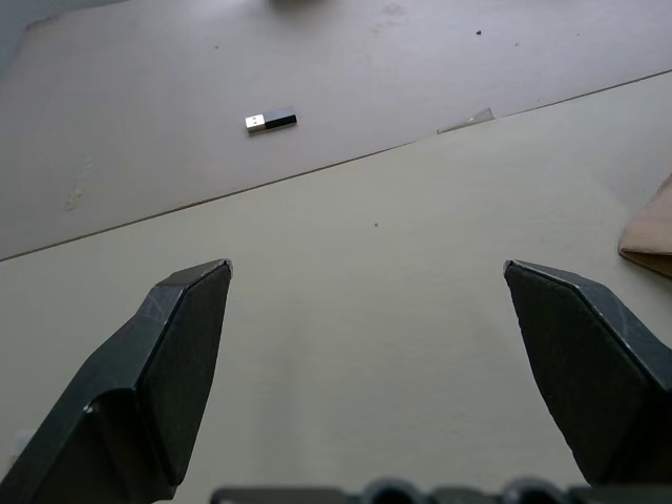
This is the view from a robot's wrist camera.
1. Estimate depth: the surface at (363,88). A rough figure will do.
0.29 metres
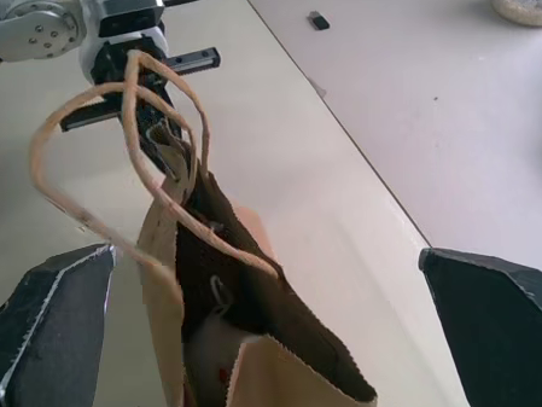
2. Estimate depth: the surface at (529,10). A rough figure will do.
0.57 metres
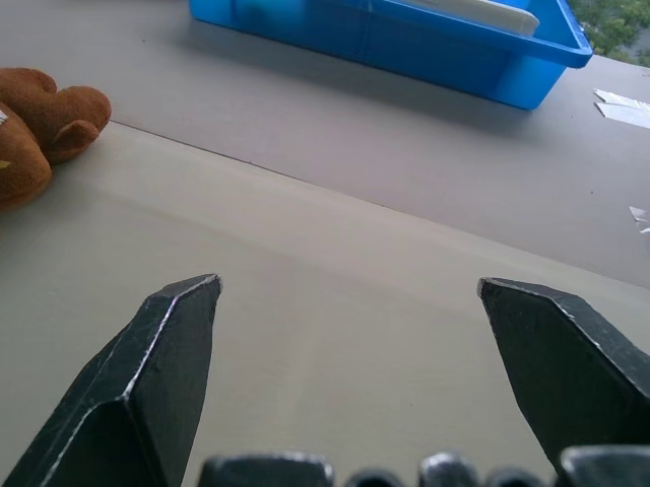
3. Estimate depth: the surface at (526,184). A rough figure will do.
0.28 metres
